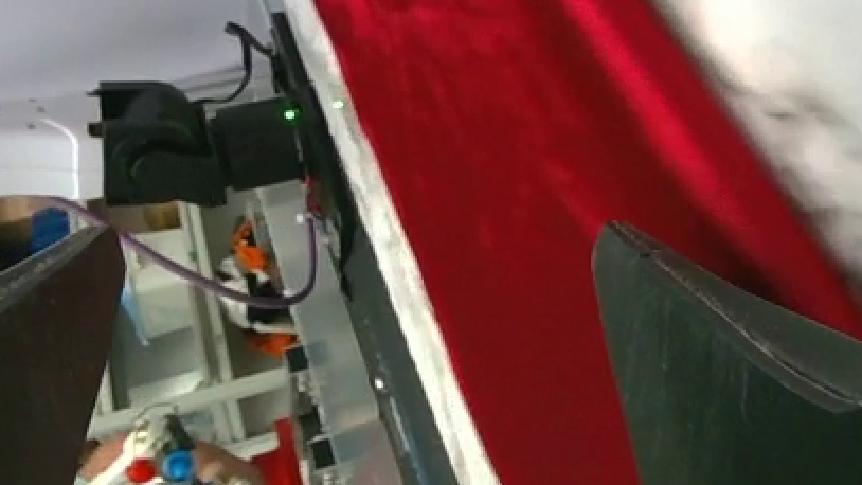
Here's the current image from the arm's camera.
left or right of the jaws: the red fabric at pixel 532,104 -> Right
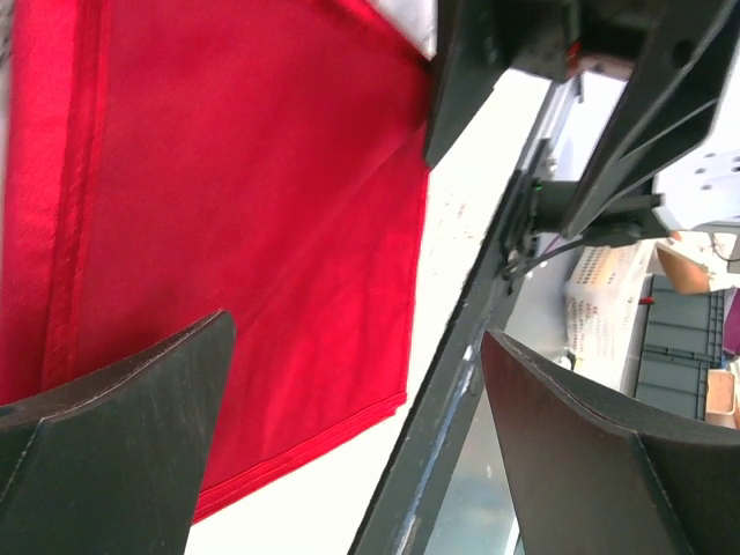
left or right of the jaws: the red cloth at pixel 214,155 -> Left
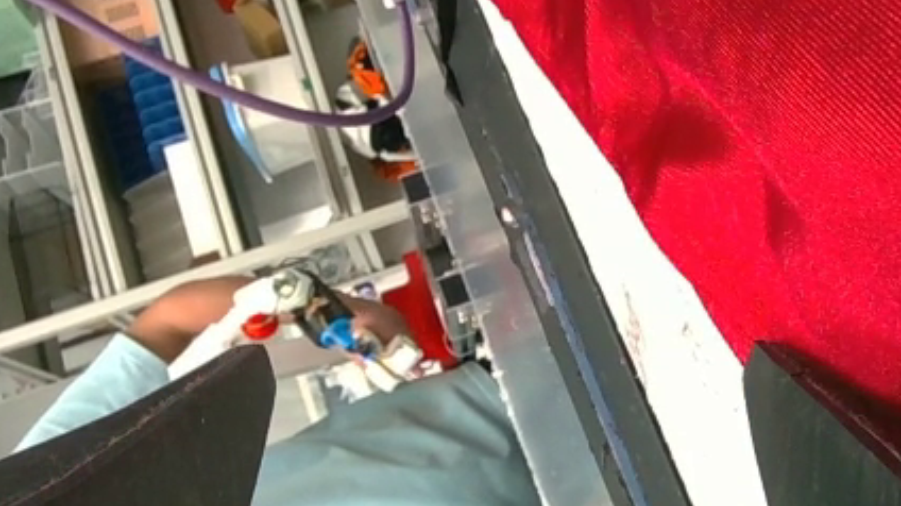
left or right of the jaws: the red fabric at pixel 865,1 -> Right
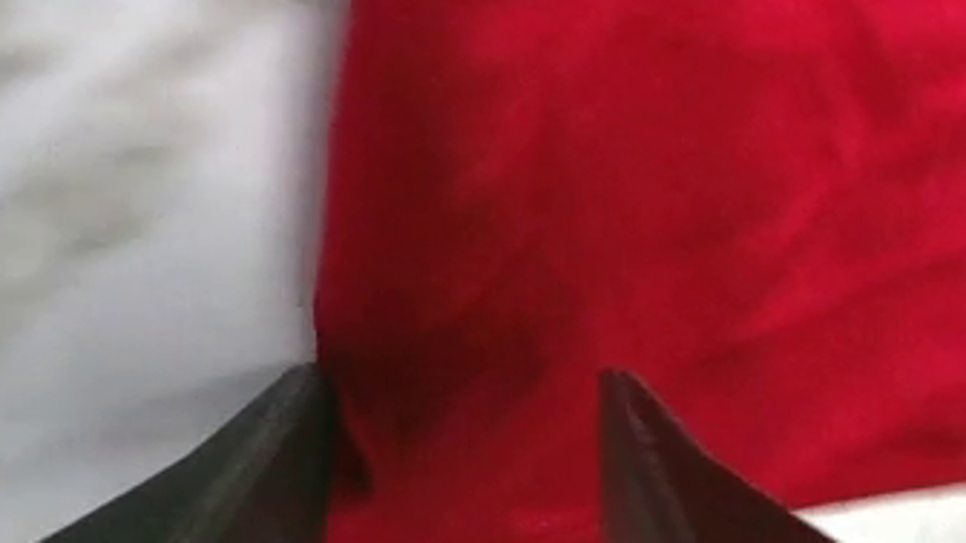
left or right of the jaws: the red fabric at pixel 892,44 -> Right
